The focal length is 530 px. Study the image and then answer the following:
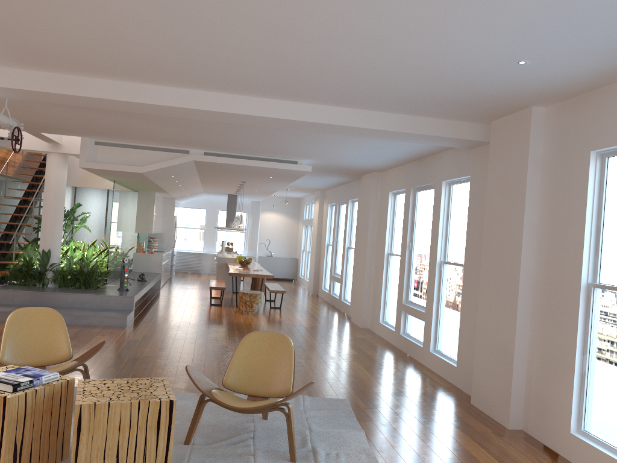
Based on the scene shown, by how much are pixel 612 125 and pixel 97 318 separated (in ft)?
22.4

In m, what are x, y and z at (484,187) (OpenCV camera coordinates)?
(1.84, -0.46, 5.61)

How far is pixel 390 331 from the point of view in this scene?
8.12m

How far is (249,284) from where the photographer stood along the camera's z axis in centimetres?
1527

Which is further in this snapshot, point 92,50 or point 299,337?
point 299,337

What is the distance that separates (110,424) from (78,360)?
5.06ft

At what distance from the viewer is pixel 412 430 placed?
4397 mm

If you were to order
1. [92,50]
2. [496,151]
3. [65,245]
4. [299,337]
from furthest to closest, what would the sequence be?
[65,245]
[299,337]
[496,151]
[92,50]

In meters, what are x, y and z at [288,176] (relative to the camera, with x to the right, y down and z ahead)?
(-0.35, -0.96, 9.37)

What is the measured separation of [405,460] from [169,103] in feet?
11.8

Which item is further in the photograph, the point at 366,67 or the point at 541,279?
the point at 541,279

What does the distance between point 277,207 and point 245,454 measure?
14209mm

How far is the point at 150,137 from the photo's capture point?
23.9 ft

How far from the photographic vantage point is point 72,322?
301 inches

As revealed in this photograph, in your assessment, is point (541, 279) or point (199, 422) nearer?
point (199, 422)

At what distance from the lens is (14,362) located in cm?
433

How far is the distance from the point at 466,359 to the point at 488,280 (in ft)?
3.48

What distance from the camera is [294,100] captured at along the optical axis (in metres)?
5.07

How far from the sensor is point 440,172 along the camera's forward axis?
6751mm

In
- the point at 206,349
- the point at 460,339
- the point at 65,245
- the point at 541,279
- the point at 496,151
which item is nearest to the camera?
the point at 541,279

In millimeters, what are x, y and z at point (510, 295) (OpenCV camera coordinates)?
(1790, 568, 4731)

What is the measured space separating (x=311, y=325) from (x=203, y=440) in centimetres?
536

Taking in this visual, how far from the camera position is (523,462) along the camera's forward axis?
3.91 meters
